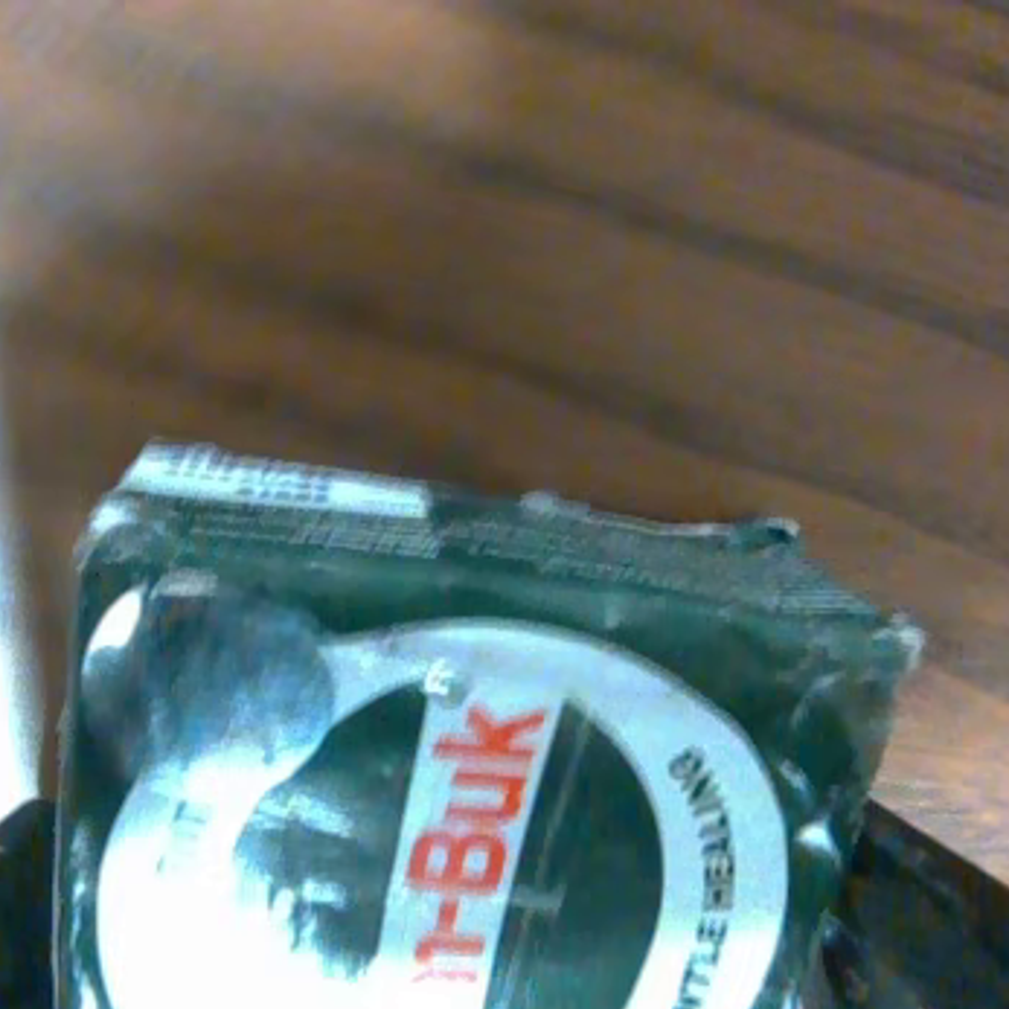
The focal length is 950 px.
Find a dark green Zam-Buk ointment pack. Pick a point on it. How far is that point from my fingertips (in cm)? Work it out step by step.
Where the fingertips would meet: pixel (393, 866), depth ≈ 9.5 cm
Dark green Zam-Buk ointment pack: pixel (478, 728), depth ≈ 7.0 cm
Forward = object depth - fingertip depth = 7.0 - 9.5 = -2.5 cm
Right of the fingertips ≈ 0.6 cm
Down from the fingertips ≈ -1.9 cm
Total distance = √(forward² + right² + down²) = √((-2.5)² + 0.6² + (-1.9)²) = 3.2 cm
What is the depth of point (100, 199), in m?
0.078
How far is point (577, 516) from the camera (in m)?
0.089
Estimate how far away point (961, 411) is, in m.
0.090
